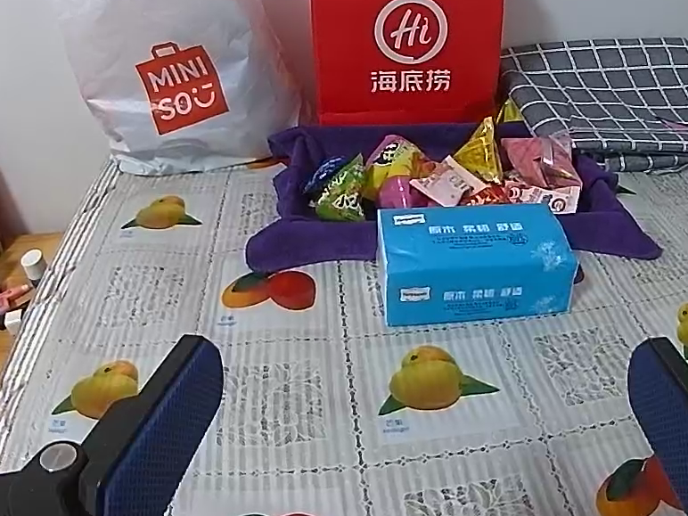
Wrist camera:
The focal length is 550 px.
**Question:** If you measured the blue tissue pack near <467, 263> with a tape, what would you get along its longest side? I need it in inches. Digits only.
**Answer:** 6.1

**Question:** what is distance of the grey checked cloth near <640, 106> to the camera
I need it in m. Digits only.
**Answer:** 0.722

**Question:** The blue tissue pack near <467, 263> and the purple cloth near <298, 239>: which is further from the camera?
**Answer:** purple cloth

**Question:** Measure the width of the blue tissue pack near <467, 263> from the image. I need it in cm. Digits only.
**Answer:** 9.6

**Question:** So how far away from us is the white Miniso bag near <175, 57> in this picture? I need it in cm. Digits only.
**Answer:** 54.6

